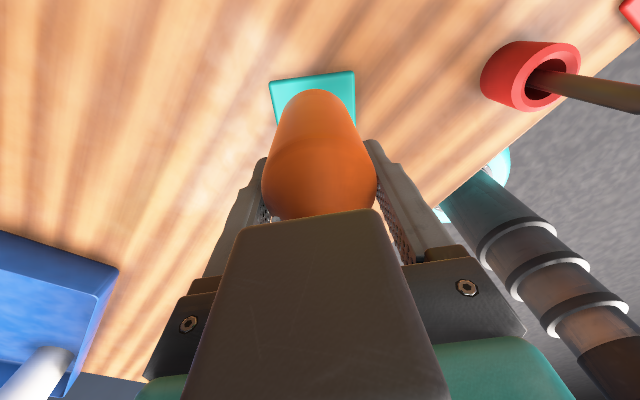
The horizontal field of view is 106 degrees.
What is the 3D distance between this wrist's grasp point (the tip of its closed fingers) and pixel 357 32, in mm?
153

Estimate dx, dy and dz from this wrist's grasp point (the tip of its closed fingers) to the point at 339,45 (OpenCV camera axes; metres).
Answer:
(0.020, -0.124, 0.071)

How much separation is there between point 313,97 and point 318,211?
10.6cm

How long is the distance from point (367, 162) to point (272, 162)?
0.143ft

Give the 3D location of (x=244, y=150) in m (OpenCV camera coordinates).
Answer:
(-0.093, -0.061, 0.296)

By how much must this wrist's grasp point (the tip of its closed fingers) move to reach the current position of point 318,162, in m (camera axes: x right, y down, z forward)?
(0.001, 0.012, -0.066)

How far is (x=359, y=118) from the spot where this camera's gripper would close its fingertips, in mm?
139

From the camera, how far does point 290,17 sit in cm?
22.3

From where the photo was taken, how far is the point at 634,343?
33.0 cm

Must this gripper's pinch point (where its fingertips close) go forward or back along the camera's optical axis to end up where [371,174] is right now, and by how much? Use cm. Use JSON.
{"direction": "back", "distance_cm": 5.4}

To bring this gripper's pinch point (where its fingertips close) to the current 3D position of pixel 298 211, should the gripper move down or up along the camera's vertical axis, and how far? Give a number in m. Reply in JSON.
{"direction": "down", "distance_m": 0.032}

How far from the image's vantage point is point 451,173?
32.6 cm

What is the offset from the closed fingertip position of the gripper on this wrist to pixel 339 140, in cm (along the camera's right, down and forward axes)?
(1.0, 0.1, -5.9)

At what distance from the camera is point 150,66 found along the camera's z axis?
0.793ft

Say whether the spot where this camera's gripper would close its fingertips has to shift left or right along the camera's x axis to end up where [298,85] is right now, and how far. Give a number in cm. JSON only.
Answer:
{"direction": "left", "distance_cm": 2.1}

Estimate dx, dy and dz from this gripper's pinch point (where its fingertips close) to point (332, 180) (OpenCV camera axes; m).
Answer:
(0.006, 0.020, -0.068)

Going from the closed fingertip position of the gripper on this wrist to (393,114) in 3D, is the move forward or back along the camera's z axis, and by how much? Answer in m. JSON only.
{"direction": "forward", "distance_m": 0.111}

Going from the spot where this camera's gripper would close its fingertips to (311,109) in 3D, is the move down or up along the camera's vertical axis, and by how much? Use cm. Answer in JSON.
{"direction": "up", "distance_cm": 2.6}

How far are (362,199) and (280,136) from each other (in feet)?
0.181

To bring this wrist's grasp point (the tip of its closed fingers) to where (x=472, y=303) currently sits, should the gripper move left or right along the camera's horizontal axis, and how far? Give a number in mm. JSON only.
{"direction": "right", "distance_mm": 34}
